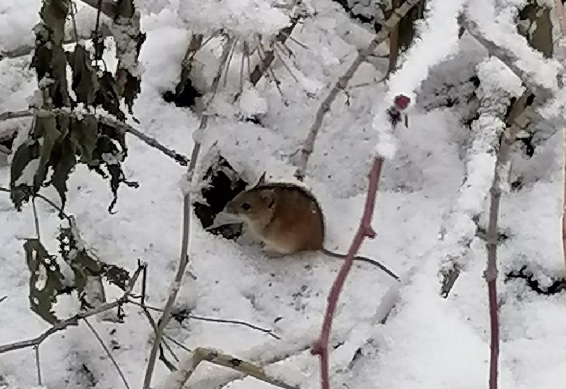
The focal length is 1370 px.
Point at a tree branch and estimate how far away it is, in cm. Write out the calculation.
Location: (212, 319)
Edges: (128, 301), (280, 336)
Size in pixels = √((280 - 128)² + (336 - 301)²) = 156 px
True size ≈ 12.5 cm
Depth = focal length × true size / size in pixels = 1370 × 12.5 / 156 = 109.8 cm
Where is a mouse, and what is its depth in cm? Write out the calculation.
Location: (284, 219)
Edges: (235, 196), (398, 278)
Size in pixels = √((398 - 235)² + (278 - 196)²) = 182 px
True size ≈ 15.5 cm
Depth = focal length × true size / size in pixels = 1370 × 15.5 / 182 = 116.7 cm
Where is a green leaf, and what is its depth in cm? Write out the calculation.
Location: (88, 268)
Edges: (61, 227), (104, 300)
Size in pixels = √((104 - 61)² + (300 - 227)²) = 85 px
True size ≈ 6.5 cm
Depth = focal length × true size / size in pixels = 1370 × 6.5 / 85 = 104.8 cm
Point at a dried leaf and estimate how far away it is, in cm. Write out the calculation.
Location: (43, 280)
Edges: (36, 239), (50, 322)
Size in pixels = √((50 - 36)² + (322 - 239)²) = 84 px
True size ≈ 6.2 cm
Depth = focal length × true size / size in pixels = 1370 × 6.2 / 84 = 101.1 cm
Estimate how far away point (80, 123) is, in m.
0.962
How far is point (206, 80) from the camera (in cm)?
124.6
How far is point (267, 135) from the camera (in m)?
1.229
